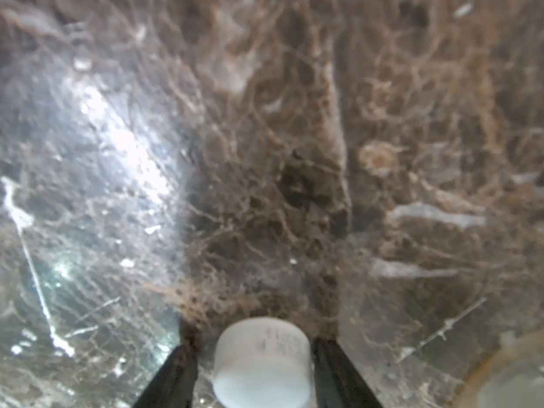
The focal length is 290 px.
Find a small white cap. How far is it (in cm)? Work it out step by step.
Position in the image: (262, 383)
Edge pixels: (214, 367), (310, 367)
Span in the image = 310 − 214 = 96 px
Real span ≈ 2.9 cm
Depth = focal length × real span / span in the image = 290 × 2.9 / 96 = 8.8 cm
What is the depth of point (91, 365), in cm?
10.3
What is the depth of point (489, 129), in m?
0.061
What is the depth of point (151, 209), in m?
0.072
